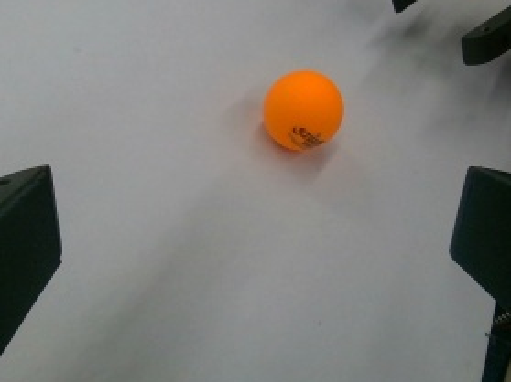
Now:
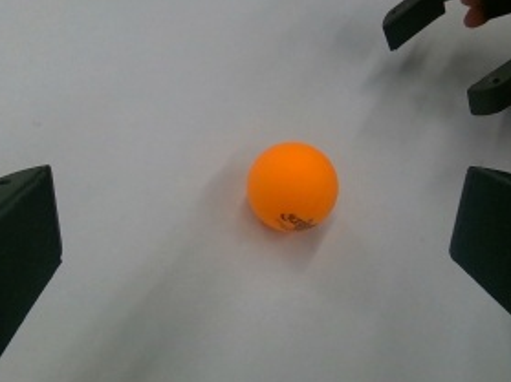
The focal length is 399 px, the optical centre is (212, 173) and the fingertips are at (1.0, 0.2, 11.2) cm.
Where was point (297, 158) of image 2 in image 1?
[309, 82]
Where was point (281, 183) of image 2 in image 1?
[294, 101]
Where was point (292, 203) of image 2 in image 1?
[303, 120]
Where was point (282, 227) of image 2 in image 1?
[293, 143]
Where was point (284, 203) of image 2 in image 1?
[296, 120]
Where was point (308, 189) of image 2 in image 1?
[318, 109]
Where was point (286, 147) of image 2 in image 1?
[300, 74]
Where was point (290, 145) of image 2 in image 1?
[303, 72]
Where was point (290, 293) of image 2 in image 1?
[297, 201]
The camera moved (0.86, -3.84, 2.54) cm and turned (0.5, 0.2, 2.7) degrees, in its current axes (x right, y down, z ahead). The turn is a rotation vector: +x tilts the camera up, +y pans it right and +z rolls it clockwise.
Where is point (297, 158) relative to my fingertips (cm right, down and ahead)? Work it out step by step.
In image 1: (309, 82)
Lens distortion: small
Without the rotation = (309, 82) rotated by (-0.5, -0.2, -2.7) degrees = (303, 81)
Shift in y = 81 − 158 = -77 px
Pixels from centre = 81 − 173 = -92 px
Depth = (focal length × move down − pixels from centre × move ahead) / shift = (399 × (-3.84) − (-92) × 2.54) / (-77) = (-1532.16 − (-233.68)) / (-77) = -1298.48 / (-77) = 16.9 cm
Right of the camera = (x − centre x) × depth / focal length = (297 − 212) × 16.9 / 399 = 3.6 cm
Down from the camera = (y − centre y) × depth / focal length = (158 − 173) × 16.9 / 399 = -0.6 cm
From the fingertips = (right, down, depth) − fingertips = (3.6, -0.6, 16.9) − (1.0, 0.2, 11.2) = (2.6, -0.8, 5.7) cm
Would the fingertips close on that exact spot? no
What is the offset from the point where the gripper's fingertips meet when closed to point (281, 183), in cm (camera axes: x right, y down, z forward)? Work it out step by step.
In image 1: (294, 101)
Lens distortion: small
Without the rotation = (294, 101) rotated by (-0.5, -0.2, -2.7) degrees = (289, 101)
Shift in y = 101 − 183 = -82 px
Pixels from centre = 101 − 173 = -72 px
Depth = (focal length × move down − pixels from centre × move ahead) / shift = (399 × (-3.84) − (-72) × 2.54) / (-82) = (-1532.16 − (-182.88)) / (-82) = -1349.28 / (-82) = 16.5 cm
Right of the camera = (x − centre x) × depth / focal length = (281 − 212) × 16.5 / 399 = 2.9 cm
Down from the camera = (y − centre y) × depth / focal length = (183 − 173) × 16.5 / 399 = 0.4 cm
From the fingertips = (right, down, depth) − fingertips = (2.9, 0.4, 16.5) − (1.0, 0.2, 11.2) = (1.9, 0.2, 5.3) cm
Would the fingertips close on that exact spot? no
